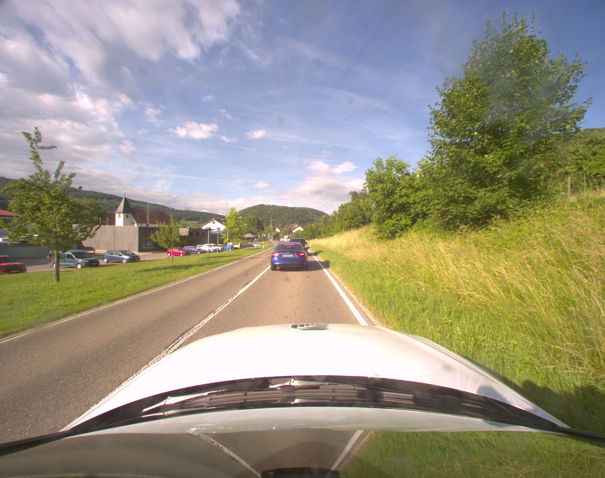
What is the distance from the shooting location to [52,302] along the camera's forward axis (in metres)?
6.59

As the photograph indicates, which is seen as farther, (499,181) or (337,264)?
(337,264)

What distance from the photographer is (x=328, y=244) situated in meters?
30.0

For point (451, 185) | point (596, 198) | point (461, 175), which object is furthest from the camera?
point (451, 185)

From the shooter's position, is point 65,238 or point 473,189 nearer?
point 473,189

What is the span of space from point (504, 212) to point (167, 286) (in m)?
12.7

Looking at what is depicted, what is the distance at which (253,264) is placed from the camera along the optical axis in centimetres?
1399

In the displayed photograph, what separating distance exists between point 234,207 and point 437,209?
120 feet

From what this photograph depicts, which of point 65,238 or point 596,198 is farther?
point 65,238

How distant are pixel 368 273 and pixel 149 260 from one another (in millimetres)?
31530

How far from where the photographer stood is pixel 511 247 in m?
6.36

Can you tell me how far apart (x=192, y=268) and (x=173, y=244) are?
26.9 ft

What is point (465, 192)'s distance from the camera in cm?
889

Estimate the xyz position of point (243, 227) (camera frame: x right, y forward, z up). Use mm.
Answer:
(-11419, 40778, 1741)

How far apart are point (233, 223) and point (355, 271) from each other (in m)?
33.5

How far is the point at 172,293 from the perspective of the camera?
660cm

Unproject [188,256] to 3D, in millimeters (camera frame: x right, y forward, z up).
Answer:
(-17638, 33668, -2808)

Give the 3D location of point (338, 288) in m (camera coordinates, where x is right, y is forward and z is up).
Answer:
(0.95, 6.89, -1.54)

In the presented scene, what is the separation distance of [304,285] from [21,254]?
142 ft

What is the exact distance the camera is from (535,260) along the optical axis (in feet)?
17.5

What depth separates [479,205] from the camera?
309 inches

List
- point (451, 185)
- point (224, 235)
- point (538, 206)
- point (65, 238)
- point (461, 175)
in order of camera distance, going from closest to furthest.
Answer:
point (538, 206), point (461, 175), point (451, 185), point (65, 238), point (224, 235)

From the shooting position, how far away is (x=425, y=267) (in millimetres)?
6680
